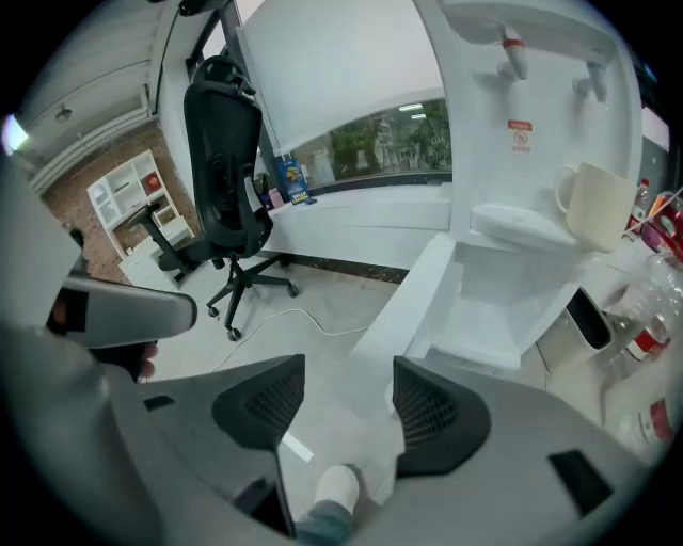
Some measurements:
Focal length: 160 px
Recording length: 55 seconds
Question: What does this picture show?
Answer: A fisheye view past a gripper's two jaws shows a room with a rolling chair, a white water dispenser, a mug and some plastic bottles.

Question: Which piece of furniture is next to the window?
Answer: The black office chair

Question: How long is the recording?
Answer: The recording is 55 seconds long.

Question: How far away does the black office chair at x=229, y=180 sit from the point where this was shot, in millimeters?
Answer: 536

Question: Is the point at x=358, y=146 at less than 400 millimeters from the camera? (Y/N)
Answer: N.

